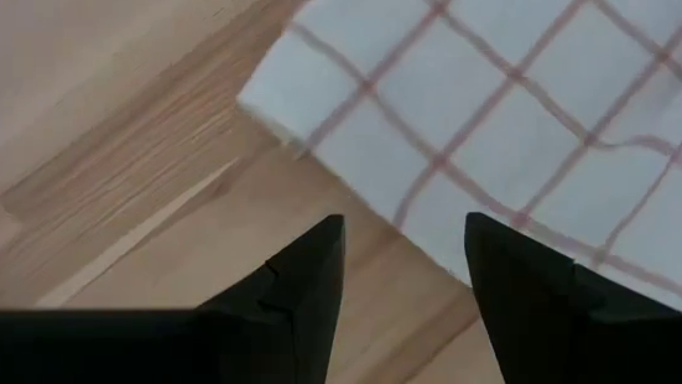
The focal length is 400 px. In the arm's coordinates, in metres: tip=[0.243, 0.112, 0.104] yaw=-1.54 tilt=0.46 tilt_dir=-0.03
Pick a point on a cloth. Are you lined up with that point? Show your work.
Cloth: at (514, 78)
Spot straight below the gripper: (387, 223)
Error right in the picture ≈ 0.069 m
Error up in the picture ≈ 0.079 m
Picture right, in the arm's axes = (cos(yaw), sin(yaw)) = (cos(-1.54), sin(-1.54)) = (0.031, -1.000)
Picture up, in the arm's axes = (-sin(yaw), cos(yaw)) = (1.000, 0.031)
Move = error right * picture right + error up * picture up = 0.069 * (0.031, -1.000) + 0.079 * (1.000, 0.031) = (0.081, -0.067) m
New position = tip + move = (0.243, 0.112) + (0.081, -0.067) = (0.324, 0.045) m
Length of the move = sqrt(0.081^2 + (-0.067)^2) = 0.105 m
Lined up (within 0.02 m)? 0.105 >= 0.02, so no
